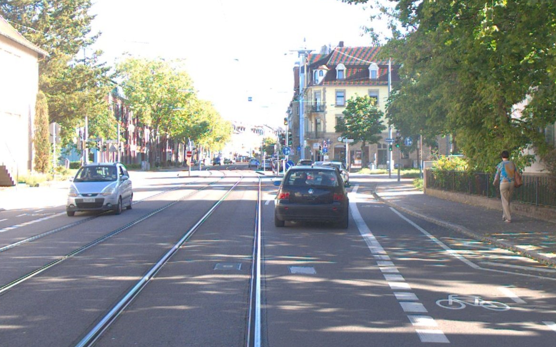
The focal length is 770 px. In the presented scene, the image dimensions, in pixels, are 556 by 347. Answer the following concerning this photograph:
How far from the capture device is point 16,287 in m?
9.55

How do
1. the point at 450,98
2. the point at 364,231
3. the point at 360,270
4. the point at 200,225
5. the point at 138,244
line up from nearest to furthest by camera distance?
the point at 360,270, the point at 138,244, the point at 364,231, the point at 200,225, the point at 450,98

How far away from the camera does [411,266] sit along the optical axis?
11.3m

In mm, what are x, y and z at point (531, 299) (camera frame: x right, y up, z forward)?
(2936, -1391, 8824)

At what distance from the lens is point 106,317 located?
7723 millimetres

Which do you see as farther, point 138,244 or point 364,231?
point 364,231

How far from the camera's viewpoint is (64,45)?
163 ft

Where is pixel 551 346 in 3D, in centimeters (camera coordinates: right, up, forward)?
(237, -143, 660)

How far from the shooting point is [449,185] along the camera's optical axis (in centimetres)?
2963

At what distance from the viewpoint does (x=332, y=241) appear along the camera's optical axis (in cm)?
1444

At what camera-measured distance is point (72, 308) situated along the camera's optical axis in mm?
8166

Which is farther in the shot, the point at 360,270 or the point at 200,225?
the point at 200,225

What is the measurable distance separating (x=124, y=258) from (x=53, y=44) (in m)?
38.1

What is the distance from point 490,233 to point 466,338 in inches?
376

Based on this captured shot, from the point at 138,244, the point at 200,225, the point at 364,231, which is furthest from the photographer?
the point at 200,225

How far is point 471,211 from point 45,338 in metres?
17.2

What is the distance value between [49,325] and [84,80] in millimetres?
44975

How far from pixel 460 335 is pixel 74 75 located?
156ft

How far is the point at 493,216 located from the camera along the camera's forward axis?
20312 millimetres

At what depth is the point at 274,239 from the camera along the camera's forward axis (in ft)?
48.7

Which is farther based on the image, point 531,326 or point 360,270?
point 360,270

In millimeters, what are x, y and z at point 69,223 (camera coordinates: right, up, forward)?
(-5298, -1206, 19587)

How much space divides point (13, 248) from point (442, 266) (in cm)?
759
